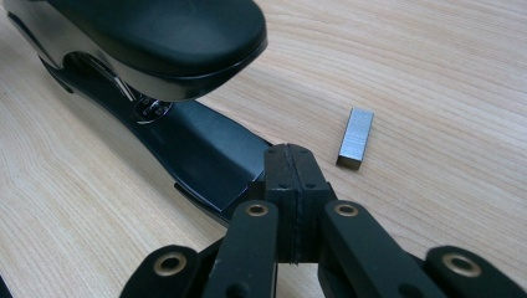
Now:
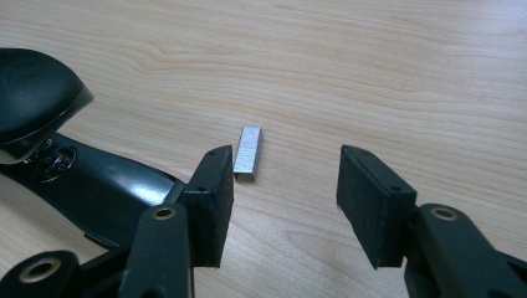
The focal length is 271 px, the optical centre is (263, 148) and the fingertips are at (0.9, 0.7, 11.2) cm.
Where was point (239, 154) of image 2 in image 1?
[346, 137]
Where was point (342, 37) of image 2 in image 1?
[475, 25]
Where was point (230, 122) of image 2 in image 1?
[333, 99]
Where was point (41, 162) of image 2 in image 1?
[139, 101]
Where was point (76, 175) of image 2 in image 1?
[171, 123]
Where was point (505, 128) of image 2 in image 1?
out of view
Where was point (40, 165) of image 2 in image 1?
[138, 105]
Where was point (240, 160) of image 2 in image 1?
[348, 144]
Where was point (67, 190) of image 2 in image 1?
[162, 136]
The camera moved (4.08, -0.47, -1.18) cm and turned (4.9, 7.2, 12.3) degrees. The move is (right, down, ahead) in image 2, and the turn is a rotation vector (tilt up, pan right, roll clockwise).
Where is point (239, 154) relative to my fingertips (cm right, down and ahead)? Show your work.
In image 1: (346, 137)
Lens distortion: small
Corrected for the turn = (346, 137) rotated by (-4.9, -7.2, -12.3) degrees = (308, 147)
Parallax in x = 308 - 239 = 69 px
Pixels from centre = 308 - 263 = 45 px
Depth = (focal length · move right - pixels from centre · move ahead) / parallax = (271 · 4.08 - 45 · (-1.18)) / 69 = (1105.68 - (-53.1)) / 69 = 1158.78 / 69 = 16.8 cm
Right of the camera = (x - centre x) · depth / focal length = (239 - 263) · 16.8 / 271 = -1.5 cm
Down from the camera = (y - centre y) · depth / focal length = (154 - 148) · 16.8 / 271 = 0.4 cm
Offset = (right, down, depth) - fingertips = (-1.5, 0.4, 16.8) - (0.9, 0.7, 11.2) = (-2.4, -0.3, 5.6) cm
Between the fingers? no
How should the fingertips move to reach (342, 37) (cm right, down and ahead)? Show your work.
In image 1: (475, 25)
Lens distortion: small
Corrected for the turn = (475, 25) rotated by (-4.9, -7.2, -12.3) degrees = (394, 26)
Parallax in x = 394 - 342 = 52 px
Pixels from centre = 394 - 263 = 131 px
Depth = (focal length · move right - pixels from centre · move ahead) / parallax = (271 · 4.08 - 131 · (-1.18)) / 52 = (1105.68 - (-154.58)) / 52 = 1260.26 / 52 = 24.2 cm
Right of the camera = (x - centre x) · depth / focal length = (342 - 263) · 24.2 / 271 = 7.1 cm
Down from the camera = (y - centre y) · depth / focal length = (37 - 148) · 24.2 / 271 = -9.9 cm
Offset = (right, down, depth) - fingertips = (7.1, -9.9, 24.2) - (0.9, 0.7, 11.2) = (6.2, -10.6, 13.0) cm
Between the fingers? no
